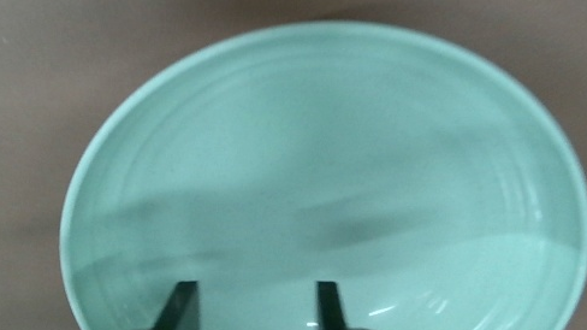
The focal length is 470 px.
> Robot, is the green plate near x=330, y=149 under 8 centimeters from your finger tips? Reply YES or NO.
YES.
